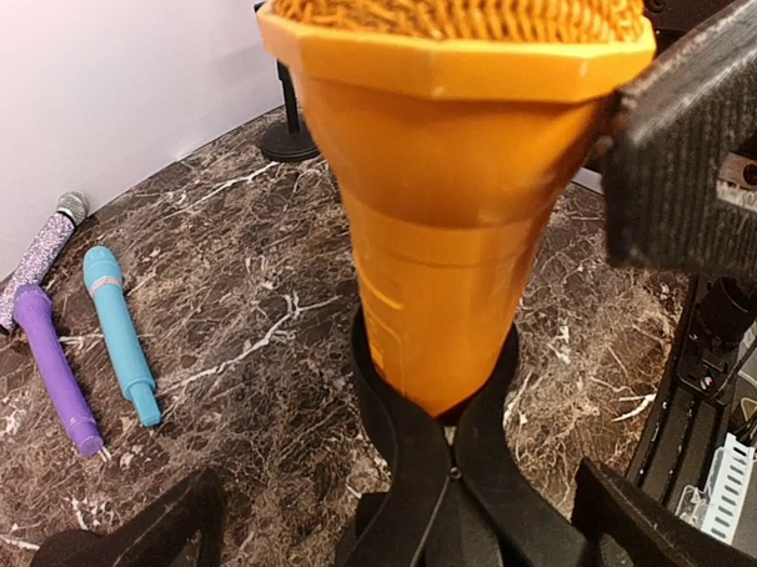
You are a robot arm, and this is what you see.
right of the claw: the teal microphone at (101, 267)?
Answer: no
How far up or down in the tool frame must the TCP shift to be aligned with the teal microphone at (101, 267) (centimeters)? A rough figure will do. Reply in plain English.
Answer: Move the gripper 7 cm down.
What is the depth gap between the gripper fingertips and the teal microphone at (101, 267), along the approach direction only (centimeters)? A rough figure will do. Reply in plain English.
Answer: About 29 cm along the axis.
